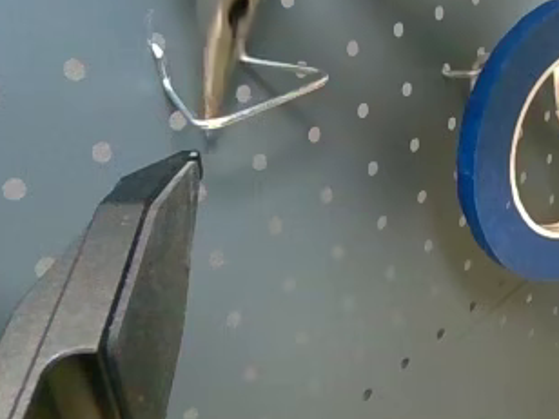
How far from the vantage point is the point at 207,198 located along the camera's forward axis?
242 mm

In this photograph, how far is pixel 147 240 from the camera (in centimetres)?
10.0

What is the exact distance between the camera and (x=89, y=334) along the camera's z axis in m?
0.085

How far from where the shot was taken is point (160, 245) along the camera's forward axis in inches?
4.15

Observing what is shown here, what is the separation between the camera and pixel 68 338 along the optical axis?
3.33 inches

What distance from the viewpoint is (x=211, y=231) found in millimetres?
246
